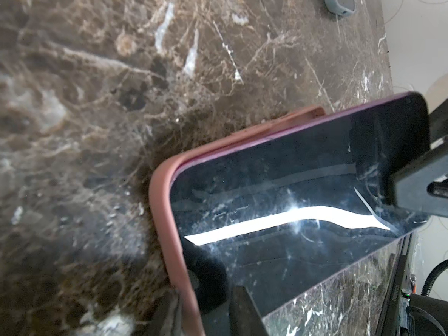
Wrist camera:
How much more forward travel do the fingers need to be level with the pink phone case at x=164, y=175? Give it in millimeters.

Approx. 16 mm.

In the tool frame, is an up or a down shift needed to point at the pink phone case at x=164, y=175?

Up.

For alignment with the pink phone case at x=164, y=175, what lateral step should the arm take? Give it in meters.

Left: 0.013 m.

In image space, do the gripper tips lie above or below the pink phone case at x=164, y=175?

Below.

